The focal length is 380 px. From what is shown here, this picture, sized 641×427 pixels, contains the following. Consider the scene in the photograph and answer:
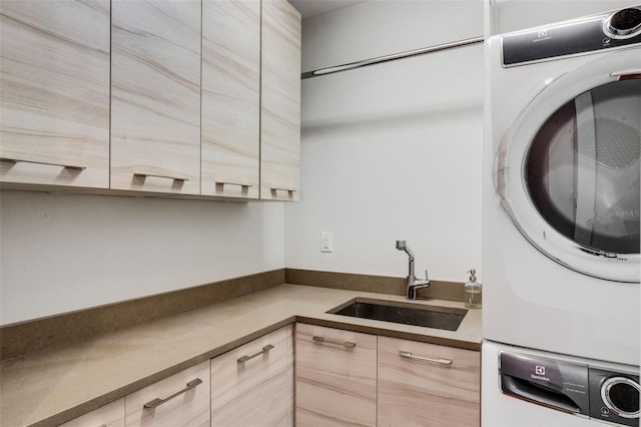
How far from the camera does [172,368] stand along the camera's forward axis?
42.4 inches

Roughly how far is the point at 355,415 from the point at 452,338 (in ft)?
1.67

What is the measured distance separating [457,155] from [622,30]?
91 cm

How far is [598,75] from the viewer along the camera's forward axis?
40.3 inches

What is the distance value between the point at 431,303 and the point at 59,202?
62.1 inches

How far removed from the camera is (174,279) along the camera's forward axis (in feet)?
5.48

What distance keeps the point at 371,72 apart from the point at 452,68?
0.43 m

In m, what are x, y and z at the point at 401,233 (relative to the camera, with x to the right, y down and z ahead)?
(0.43, 0.10, 2.03)

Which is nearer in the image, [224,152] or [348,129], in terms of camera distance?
[224,152]

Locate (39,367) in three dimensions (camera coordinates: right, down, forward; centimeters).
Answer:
(-78, 43, 106)

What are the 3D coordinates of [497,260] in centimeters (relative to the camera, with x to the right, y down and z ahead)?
(53, 14, 115)

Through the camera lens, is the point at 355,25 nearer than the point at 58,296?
No

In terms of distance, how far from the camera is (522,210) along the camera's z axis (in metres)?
1.11

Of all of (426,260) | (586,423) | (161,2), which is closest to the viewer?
(586,423)

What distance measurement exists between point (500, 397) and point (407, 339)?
351 millimetres

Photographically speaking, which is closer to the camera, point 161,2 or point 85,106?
point 85,106

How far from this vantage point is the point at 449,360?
1.32 meters

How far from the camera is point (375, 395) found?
1455 millimetres

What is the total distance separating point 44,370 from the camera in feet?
3.41

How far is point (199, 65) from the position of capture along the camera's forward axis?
1396 mm

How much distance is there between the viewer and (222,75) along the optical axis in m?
1.49

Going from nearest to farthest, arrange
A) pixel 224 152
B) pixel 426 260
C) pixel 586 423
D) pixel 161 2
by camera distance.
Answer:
pixel 586 423 → pixel 161 2 → pixel 224 152 → pixel 426 260

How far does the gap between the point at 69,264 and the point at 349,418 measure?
1.17 m
